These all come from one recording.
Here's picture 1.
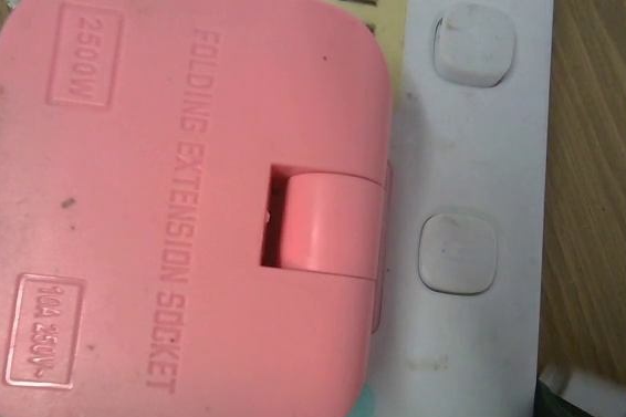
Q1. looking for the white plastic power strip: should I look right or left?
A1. right

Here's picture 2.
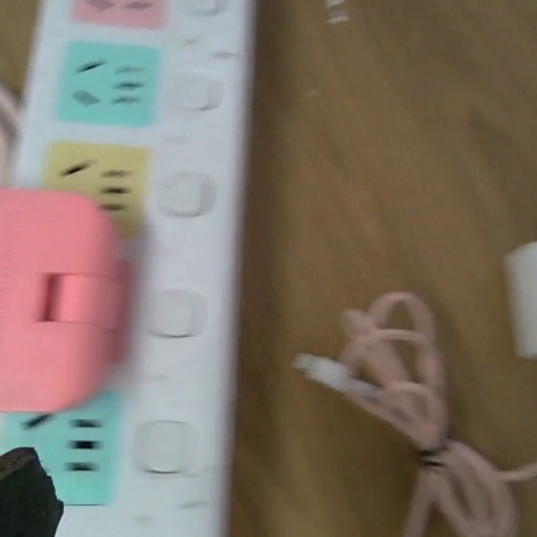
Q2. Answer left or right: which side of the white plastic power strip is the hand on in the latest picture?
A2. right

